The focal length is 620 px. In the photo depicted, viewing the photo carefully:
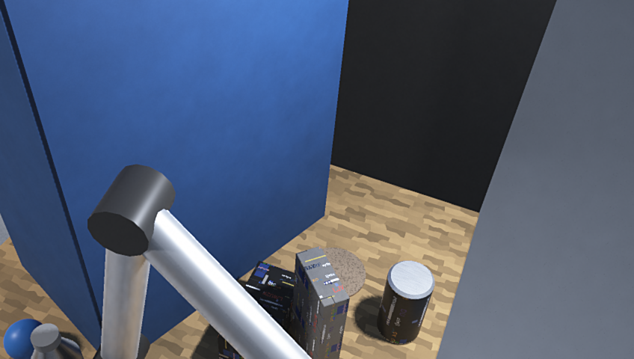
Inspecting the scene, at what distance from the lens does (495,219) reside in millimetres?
2331

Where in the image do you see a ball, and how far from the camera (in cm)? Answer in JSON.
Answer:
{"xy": [20, 339], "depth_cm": 83.0}

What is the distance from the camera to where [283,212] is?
38.73 inches

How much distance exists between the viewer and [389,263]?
103.2 cm

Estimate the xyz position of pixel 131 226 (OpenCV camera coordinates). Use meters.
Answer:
(-0.153, 0.039, 0.510)

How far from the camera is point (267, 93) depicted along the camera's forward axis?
78.7 centimetres

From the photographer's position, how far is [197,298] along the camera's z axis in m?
0.533

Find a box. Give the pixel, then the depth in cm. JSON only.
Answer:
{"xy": [318, 305], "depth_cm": 77.7}

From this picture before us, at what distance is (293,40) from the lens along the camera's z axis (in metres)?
0.771

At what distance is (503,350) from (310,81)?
4.589 ft

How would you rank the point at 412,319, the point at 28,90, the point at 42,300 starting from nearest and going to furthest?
1. the point at 28,90
2. the point at 412,319
3. the point at 42,300

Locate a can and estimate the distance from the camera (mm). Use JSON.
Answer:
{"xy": [404, 301], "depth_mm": 848}

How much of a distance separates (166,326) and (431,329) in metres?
0.396

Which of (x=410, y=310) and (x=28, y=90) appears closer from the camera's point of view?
(x=28, y=90)

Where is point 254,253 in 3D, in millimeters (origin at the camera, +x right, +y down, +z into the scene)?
(-99, 117, 982)

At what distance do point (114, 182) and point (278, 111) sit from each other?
329 millimetres

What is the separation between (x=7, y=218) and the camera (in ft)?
2.868

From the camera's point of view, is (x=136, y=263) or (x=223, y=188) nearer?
(x=136, y=263)

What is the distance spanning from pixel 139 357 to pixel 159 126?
27.9 centimetres

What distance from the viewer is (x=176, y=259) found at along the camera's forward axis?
20.77 inches
